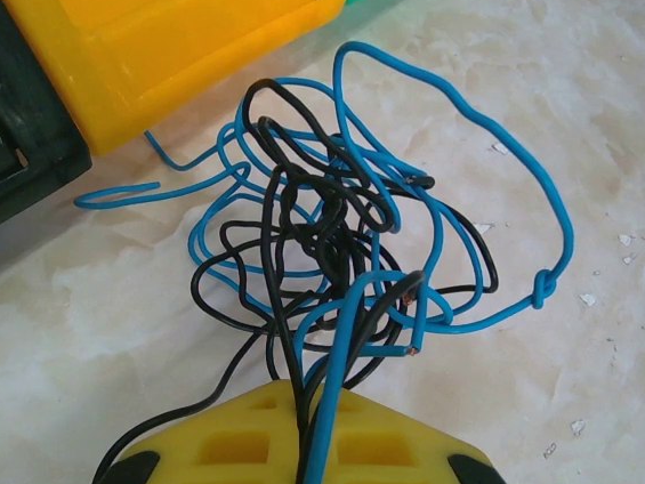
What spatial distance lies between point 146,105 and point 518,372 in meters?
0.153

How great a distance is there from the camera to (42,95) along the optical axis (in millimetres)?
102

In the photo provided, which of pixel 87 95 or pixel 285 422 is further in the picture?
pixel 87 95

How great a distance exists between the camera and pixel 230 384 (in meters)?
0.130

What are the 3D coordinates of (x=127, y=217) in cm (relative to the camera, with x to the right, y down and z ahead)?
(-6.3, -0.8, 14.2)

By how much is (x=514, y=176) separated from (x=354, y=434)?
174mm

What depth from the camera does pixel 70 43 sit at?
10.3 cm

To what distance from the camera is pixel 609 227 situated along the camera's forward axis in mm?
218

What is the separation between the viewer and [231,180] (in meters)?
0.160

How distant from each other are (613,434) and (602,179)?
0.126 metres

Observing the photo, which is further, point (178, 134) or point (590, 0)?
point (590, 0)

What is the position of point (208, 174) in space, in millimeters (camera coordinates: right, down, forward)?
(-41, -24, 159)

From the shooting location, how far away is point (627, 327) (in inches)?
7.60

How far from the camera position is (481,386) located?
158mm

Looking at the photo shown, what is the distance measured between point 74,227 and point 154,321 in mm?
39

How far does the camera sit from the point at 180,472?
5.9 cm

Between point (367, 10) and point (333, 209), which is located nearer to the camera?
point (333, 209)

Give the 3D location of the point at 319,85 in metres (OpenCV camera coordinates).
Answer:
(-0.001, -0.059, 0.169)

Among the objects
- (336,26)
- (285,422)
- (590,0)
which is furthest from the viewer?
(590,0)

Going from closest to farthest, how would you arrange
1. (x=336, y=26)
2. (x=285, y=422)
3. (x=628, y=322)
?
1. (x=285, y=422)
2. (x=628, y=322)
3. (x=336, y=26)

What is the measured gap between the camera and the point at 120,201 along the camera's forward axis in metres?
0.143

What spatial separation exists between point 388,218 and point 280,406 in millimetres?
48

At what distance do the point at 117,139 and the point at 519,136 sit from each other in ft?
0.620
